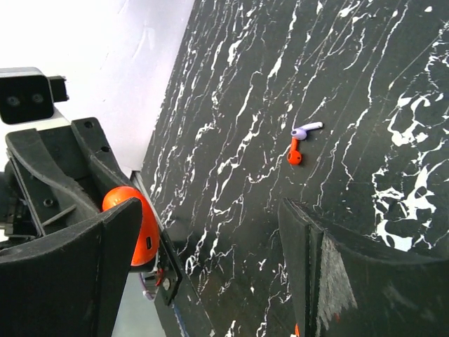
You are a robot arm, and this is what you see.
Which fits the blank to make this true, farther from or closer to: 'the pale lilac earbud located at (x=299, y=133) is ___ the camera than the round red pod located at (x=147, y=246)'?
farther from
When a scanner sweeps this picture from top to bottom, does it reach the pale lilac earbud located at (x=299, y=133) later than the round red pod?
no
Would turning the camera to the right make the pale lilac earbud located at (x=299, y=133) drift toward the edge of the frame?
no
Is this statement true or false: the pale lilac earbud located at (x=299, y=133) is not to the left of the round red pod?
true
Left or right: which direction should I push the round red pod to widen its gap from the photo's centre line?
left
